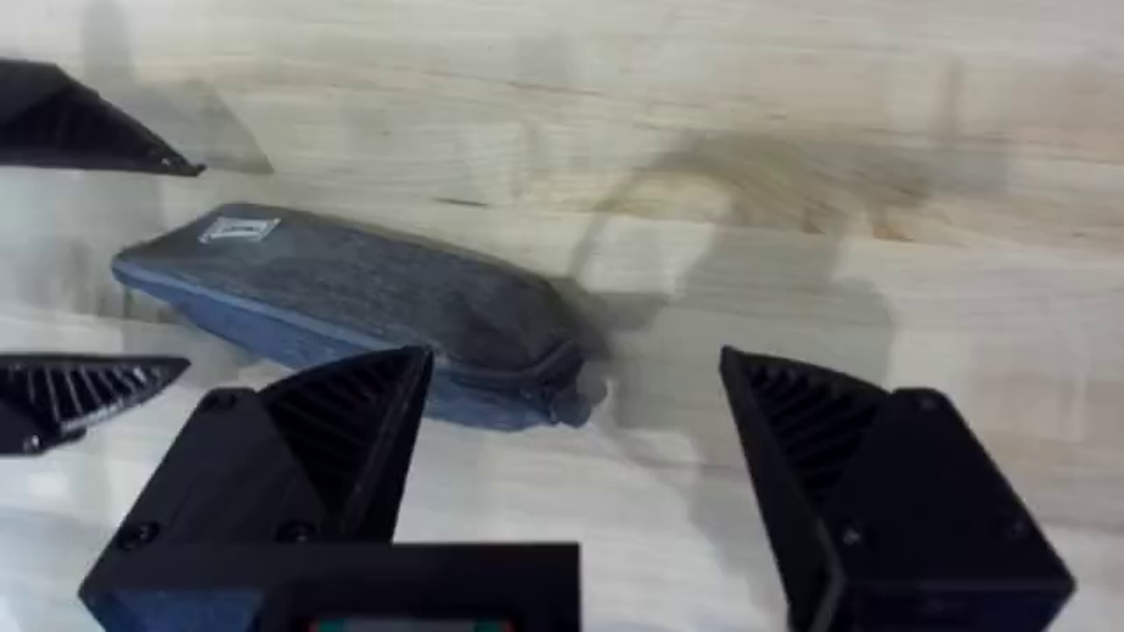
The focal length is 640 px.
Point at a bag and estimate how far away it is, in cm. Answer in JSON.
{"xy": [360, 316], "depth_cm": 29.4}
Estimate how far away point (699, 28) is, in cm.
32.7
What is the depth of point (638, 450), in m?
0.360
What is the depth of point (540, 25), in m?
0.339
